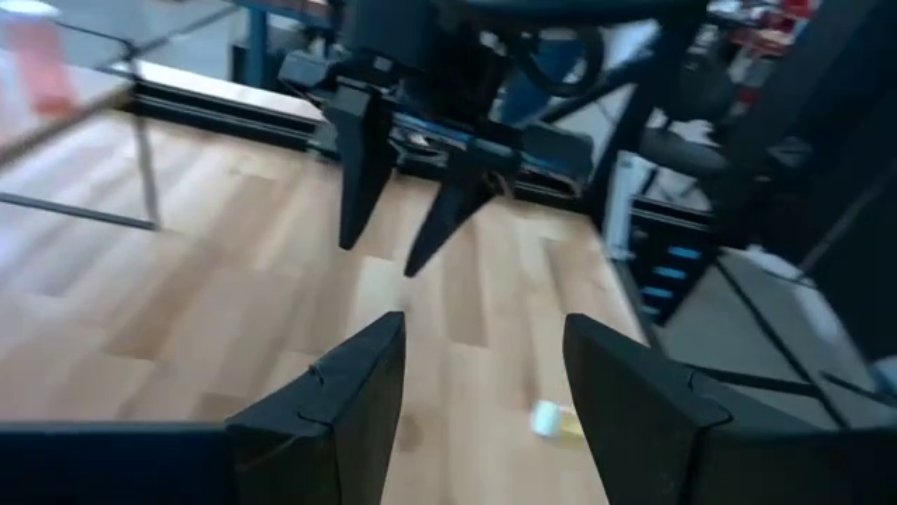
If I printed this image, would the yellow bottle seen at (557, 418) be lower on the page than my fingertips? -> Yes.
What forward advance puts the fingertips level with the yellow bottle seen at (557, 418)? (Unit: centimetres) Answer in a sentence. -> Depth-wise, along the approach, the yellow bottle seen at (557, 418) lies in front of the fingers by 20.7 cm.
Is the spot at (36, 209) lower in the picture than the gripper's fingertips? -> No.
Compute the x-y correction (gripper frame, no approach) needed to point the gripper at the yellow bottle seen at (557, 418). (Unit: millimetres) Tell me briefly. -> Move 76 mm to the right and 196 mm down.
